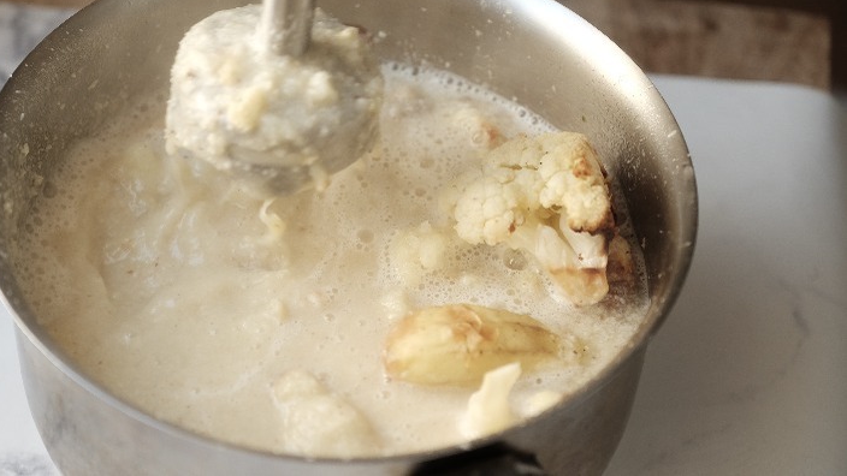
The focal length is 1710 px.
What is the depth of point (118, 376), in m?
0.463
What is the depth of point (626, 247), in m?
0.504
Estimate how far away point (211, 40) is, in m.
0.455
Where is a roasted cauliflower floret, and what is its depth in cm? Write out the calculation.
Location: (542, 209)
Opposite edges: (483, 160), (608, 284)
Size in pixels = √((608 - 483)² + (284 - 160)²) = 176 px
True size ≈ 5.0 cm
Depth = focal length · true size / size in pixels = 1710 · 5.0 / 176 = 48.6 cm
